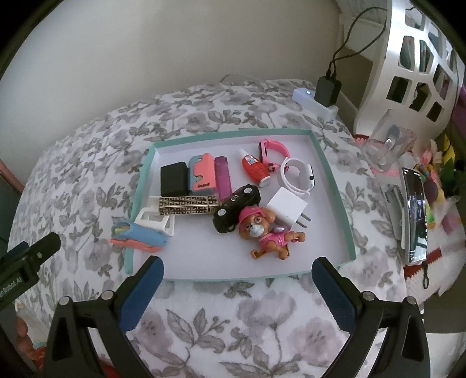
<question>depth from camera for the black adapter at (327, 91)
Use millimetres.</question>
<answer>~285 mm</answer>
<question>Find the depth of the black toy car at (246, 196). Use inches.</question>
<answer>~8.7 in</answer>
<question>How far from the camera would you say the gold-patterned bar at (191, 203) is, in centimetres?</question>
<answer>~22.3 cm</answer>
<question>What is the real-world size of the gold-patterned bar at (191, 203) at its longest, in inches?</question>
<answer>~3.1 in</answer>
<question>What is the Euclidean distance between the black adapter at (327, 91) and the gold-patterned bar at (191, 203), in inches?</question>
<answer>~13.8 in</answer>
